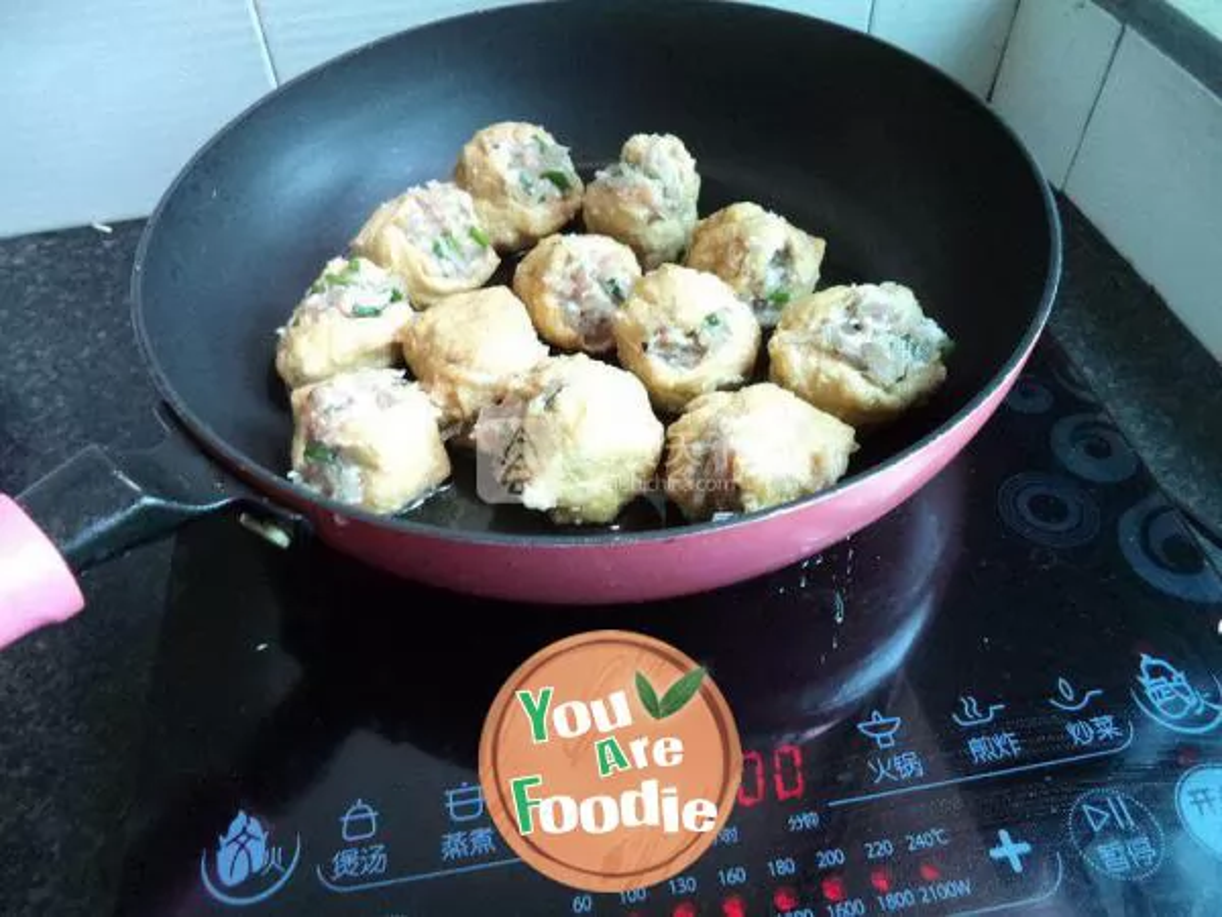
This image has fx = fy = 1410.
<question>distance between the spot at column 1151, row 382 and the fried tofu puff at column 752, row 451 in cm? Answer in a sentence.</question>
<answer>The real-world distance between the spot at column 1151, row 382 and the fried tofu puff at column 752, row 451 is approximately 16.8 centimeters.</answer>
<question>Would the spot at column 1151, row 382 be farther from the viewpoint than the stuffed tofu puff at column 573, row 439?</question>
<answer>yep</answer>
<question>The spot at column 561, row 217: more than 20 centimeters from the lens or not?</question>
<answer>yep</answer>
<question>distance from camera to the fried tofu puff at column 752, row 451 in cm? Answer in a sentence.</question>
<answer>The fried tofu puff at column 752, row 451 sits 40.3 centimeters from the camera.</answer>
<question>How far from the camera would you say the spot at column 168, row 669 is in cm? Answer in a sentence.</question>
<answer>The camera's distance to the spot at column 168, row 669 comes out to 40.2 centimeters.</answer>
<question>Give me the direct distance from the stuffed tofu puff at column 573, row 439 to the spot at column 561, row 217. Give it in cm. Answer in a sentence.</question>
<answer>The actual distance between the stuffed tofu puff at column 573, row 439 and the spot at column 561, row 217 is close to 13.4 centimeters.</answer>
